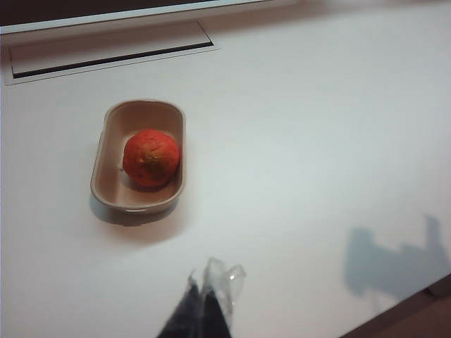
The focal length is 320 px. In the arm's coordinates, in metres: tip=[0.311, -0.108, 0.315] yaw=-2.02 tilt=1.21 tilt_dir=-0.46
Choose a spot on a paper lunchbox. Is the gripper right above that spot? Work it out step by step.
Paper lunchbox: pixel (106, 165)
Where the gripper would land: below the image
Offset right in the image ≈ -0.146 m
Offset up in the image ≈ 0.244 m
Image right, in the arm's axes = (cos(yaw), sin(yaw)) = (cos(-2.02), sin(-2.02)) = (-0.434, -0.901)
Image up, in the arm's axes = (-sin(yaw), cos(yaw)) = (0.901, -0.434)
Move = offset right * image right + offset up * image up = -0.146 * (-0.434, -0.901) + 0.244 * (0.901, -0.434) = (0.283, 0.026) m
Target = tip + move = (0.311, -0.108) + (0.283, 0.026) = (0.594, -0.082) m
Distance to move = sqrt(0.283^2 + 0.026^2) = 0.284 m
Lined up (within 0.02 m)? 0.284 >= 0.02, so no
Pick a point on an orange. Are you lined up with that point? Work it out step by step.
Orange: pixel (151, 157)
Where the gripper would land: below the image
Offset right in the image ≈ -0.083 m
Offset up in the image ≈ 0.234 m
Image right, in the arm's axes = (cos(yaw), sin(yaw)) = (cos(-2.02), sin(-2.02)) = (-0.434, -0.901)
Image up, in the arm's axes = (-sin(yaw), cos(yaw)) = (0.901, -0.434)
Move = offset right * image right + offset up * image up = -0.083 * (-0.434, -0.901) + 0.234 * (0.901, -0.434) = (0.247, -0.027) m
Target = tip + move = (0.311, -0.108) + (0.247, -0.027) = (0.558, -0.135) m
Distance to move = sqrt(0.247^2 + (-0.027)^2) = 0.248 m
Lined up (within 0.02 m)? 0.248 >= 0.02, so no
